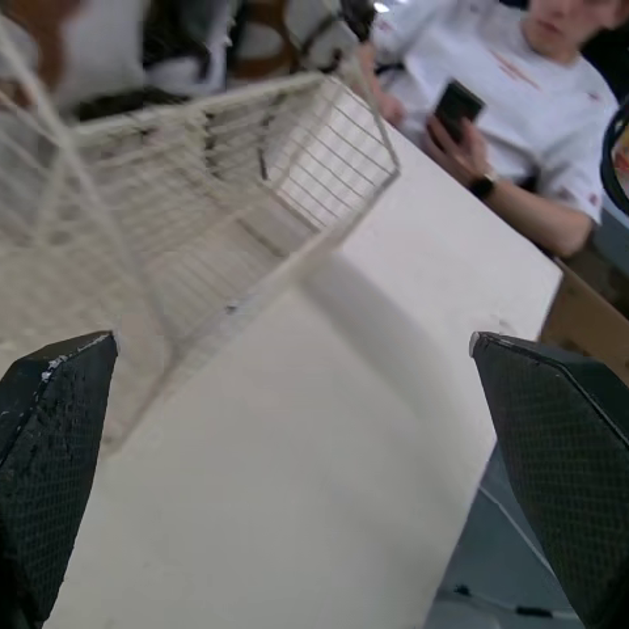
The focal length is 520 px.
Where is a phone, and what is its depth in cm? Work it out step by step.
Pixel: (459, 104)
Edges: (440, 100), (471, 121)
Apparent size = sqrt((471 - 440)**2 + (121 - 100)**2) = 37 px
Actual size ~ 6.0 cm
Distance = focal length * actual size / apparent size = 520 * 6.0 / 37 = 84.3 cm
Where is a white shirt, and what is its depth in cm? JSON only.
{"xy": [543, 121], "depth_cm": 98.6}
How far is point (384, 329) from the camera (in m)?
0.419
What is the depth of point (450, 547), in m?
0.307
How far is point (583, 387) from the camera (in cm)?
7.1
